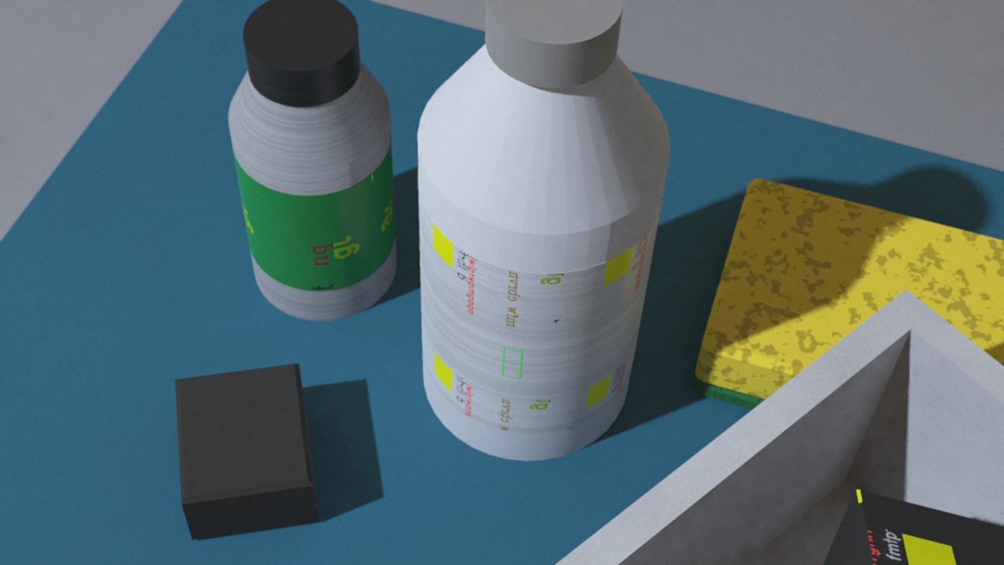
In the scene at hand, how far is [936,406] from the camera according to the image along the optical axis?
35.7 centimetres

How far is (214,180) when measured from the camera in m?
0.471

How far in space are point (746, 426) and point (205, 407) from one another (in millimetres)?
150

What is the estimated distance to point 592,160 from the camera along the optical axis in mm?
325

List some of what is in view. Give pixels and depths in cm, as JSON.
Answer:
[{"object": "block", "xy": [244, 452], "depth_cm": 38.2}]

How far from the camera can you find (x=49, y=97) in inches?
68.60

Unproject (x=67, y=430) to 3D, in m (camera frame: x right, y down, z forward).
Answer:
(-0.125, 0.043, 0.411)

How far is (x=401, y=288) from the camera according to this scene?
0.446 m

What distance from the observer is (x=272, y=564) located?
38.7 centimetres

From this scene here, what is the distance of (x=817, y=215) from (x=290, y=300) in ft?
0.533

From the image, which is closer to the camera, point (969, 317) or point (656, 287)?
point (969, 317)

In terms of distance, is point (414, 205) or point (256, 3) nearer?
point (414, 205)

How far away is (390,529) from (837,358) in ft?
0.434

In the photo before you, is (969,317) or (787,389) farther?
(969,317)

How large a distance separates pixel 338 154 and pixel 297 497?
0.092 meters

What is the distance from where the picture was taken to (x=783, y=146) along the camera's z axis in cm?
48.8

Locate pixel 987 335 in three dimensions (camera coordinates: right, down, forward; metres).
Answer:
(0.140, 0.015, 0.411)

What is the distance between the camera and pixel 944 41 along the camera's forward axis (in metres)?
1.853
